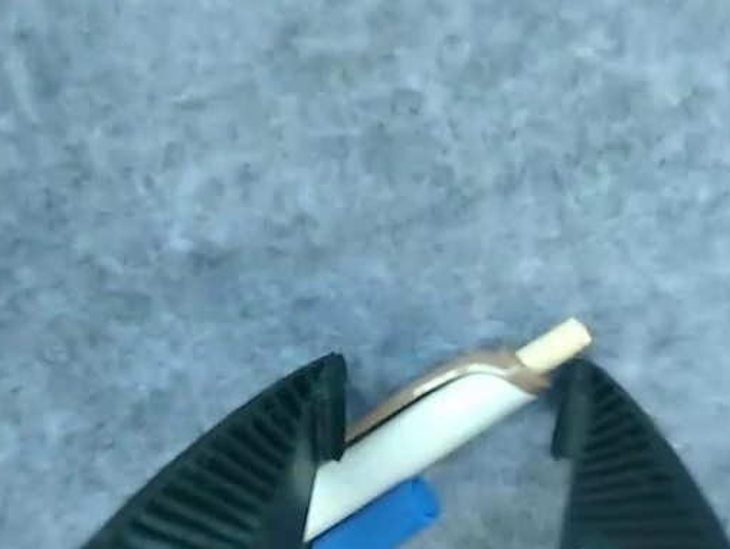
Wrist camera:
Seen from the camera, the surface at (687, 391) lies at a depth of 113 millimetres.
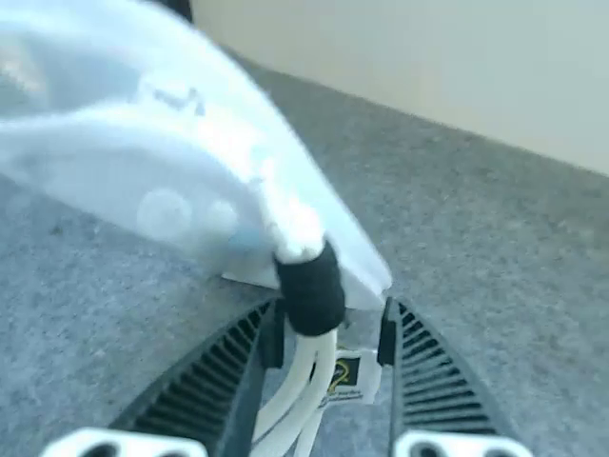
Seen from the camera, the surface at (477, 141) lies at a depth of 420 millimetres.
